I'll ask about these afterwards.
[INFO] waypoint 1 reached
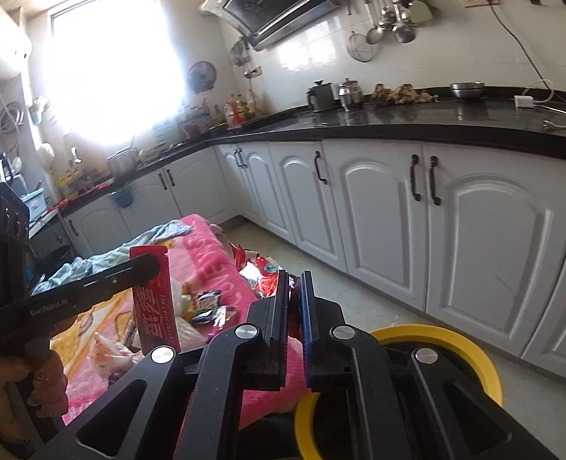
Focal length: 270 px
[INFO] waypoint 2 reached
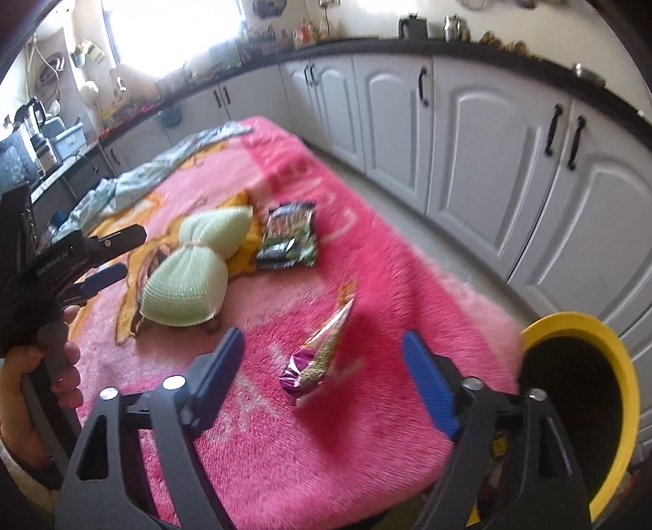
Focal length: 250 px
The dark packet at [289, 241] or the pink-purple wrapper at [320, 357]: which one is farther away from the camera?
dark packet
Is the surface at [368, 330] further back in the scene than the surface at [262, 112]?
no
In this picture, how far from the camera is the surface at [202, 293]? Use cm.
16.7
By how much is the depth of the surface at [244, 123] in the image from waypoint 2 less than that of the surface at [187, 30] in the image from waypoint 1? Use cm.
135.0
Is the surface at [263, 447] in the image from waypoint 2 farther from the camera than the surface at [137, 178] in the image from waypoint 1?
no
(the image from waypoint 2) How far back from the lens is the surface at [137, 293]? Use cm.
22.3
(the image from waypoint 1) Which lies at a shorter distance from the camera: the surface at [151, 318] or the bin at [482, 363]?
surface at [151, 318]
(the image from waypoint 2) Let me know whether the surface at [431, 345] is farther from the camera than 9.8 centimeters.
yes
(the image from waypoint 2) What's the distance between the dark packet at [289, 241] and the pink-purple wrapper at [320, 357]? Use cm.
11.4
